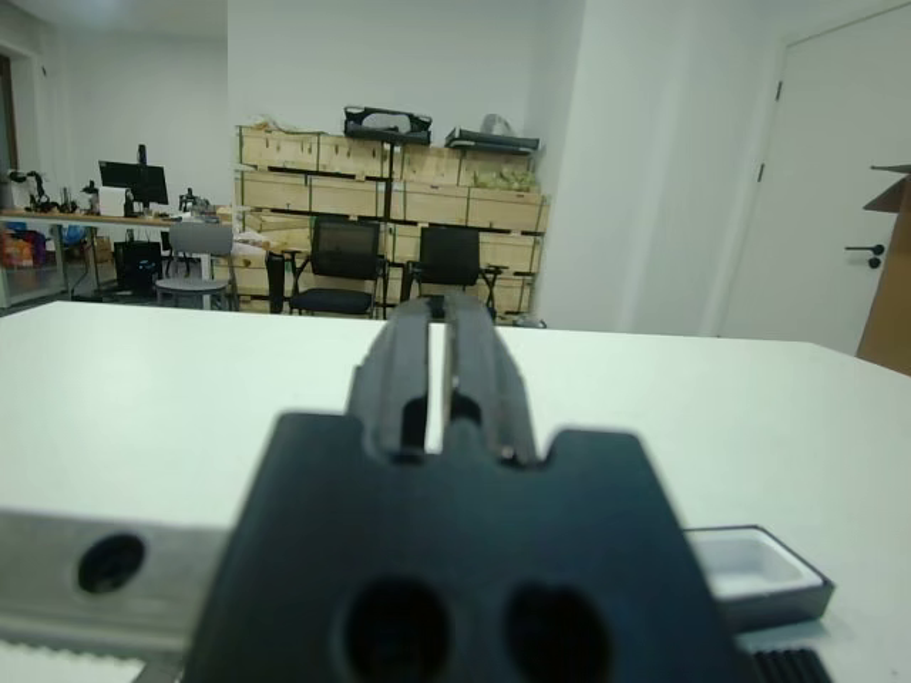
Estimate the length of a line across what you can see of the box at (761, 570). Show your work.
Real span ≈ 5.8 cm
Opposite edges: (753, 525), (771, 626)
Span in pixels = √((771 - 753)² + (626 - 525)²) = 103 px
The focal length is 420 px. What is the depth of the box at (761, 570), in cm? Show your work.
Distance = focal length · real span / span in pixels = 420 · 5.8 / 103 = 23.7 cm
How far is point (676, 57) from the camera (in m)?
2.518
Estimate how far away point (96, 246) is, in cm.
322.9
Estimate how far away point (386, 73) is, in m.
3.176
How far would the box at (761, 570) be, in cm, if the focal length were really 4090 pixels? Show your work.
Distance = focal length · real span / span in pixels = 4090 · 5.8 / 103 = 230.3 cm
